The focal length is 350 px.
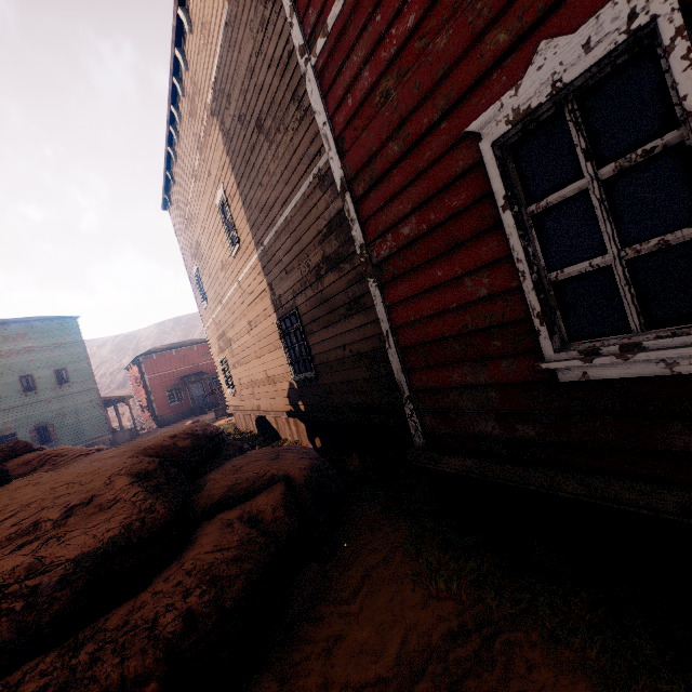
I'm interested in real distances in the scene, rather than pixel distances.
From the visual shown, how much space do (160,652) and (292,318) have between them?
6.34m

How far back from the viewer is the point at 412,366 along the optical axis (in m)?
3.30

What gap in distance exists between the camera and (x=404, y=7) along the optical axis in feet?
8.00

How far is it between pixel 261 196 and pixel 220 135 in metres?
2.64

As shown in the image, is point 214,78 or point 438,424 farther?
point 214,78

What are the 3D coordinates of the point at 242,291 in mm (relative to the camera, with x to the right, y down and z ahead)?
(-3012, -1593, 10094)

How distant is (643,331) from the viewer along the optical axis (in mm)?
1809

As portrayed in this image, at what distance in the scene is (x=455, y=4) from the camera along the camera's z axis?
214cm

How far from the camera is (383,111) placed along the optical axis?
281 centimetres

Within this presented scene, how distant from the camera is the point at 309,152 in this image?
5480mm

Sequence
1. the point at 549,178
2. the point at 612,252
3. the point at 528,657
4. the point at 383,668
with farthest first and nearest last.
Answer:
the point at 549,178, the point at 383,668, the point at 528,657, the point at 612,252

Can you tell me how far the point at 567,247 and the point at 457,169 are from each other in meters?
4.01

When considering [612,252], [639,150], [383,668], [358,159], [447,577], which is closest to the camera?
[639,150]

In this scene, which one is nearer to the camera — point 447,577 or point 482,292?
point 482,292

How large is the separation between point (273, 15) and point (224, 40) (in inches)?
91.2

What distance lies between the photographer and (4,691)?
6.83 feet

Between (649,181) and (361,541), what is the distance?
30.7 ft

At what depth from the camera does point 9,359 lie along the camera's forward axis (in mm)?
24891

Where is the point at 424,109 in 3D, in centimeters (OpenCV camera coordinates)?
(57, -171, 251)

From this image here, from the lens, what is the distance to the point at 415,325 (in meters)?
3.15

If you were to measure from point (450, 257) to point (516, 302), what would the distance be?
0.62m

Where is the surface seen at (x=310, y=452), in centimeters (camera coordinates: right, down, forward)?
(-60, 182, 592)

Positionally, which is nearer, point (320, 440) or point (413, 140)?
point (413, 140)
